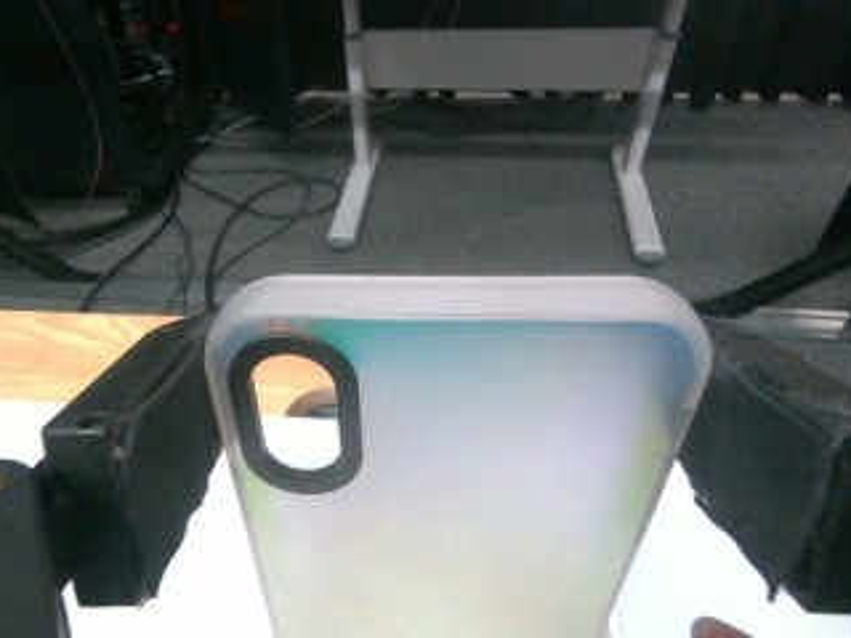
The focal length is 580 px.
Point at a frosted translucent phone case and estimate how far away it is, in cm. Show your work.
Position in the image: (461, 532)
Opposite edges: (230, 457), (671, 457)
Apparent size = 671 - 230 = 441 px
Physical size ≈ 6.2 cm
Depth = focal length * physical size / apparent size = 580 * 6.2 / 441 = 8.2 cm
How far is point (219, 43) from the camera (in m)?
1.742
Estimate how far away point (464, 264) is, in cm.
142.2
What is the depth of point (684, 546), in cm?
27.1
